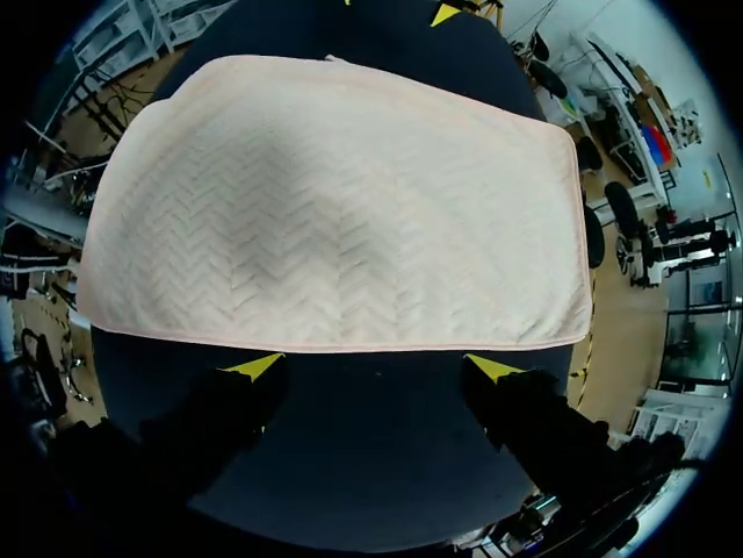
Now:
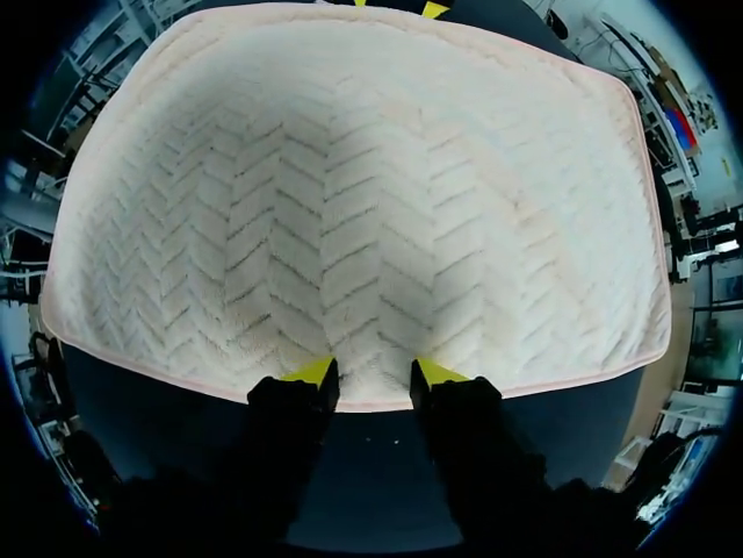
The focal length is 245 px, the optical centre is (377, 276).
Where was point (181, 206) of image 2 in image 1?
[238, 229]
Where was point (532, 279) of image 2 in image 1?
[456, 280]
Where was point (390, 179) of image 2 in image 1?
[374, 223]
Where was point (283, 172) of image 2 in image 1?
[312, 215]
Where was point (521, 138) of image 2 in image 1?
[461, 189]
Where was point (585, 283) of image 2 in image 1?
[499, 283]
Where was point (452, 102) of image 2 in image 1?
[416, 166]
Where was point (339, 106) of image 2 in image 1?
[344, 169]
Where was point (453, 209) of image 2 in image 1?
[408, 241]
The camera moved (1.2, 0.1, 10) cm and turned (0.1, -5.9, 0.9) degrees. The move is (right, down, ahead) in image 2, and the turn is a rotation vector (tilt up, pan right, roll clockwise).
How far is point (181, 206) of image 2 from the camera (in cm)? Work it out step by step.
Match in image 1: (238, 229)
Lens distortion: too large to triangulate
Estimated depth ≈ 11.0 cm
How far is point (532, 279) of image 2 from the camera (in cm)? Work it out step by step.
Match in image 1: (456, 280)
Lens distortion: too large to triangulate
Estimated depth ≈ 11.6 cm
